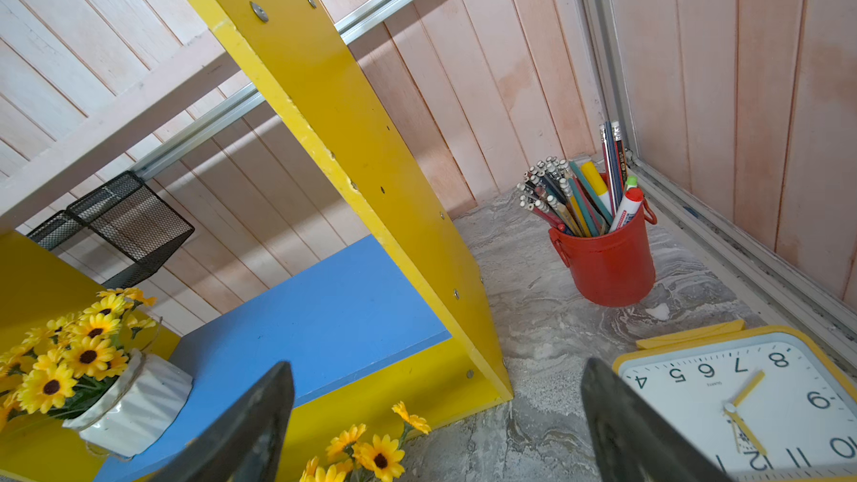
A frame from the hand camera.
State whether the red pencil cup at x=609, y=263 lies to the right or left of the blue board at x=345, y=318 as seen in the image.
Right
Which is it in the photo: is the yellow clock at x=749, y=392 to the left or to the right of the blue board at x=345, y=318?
Right
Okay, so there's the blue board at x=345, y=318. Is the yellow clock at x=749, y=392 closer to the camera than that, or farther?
Closer
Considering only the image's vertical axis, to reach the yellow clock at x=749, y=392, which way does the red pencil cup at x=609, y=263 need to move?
Down
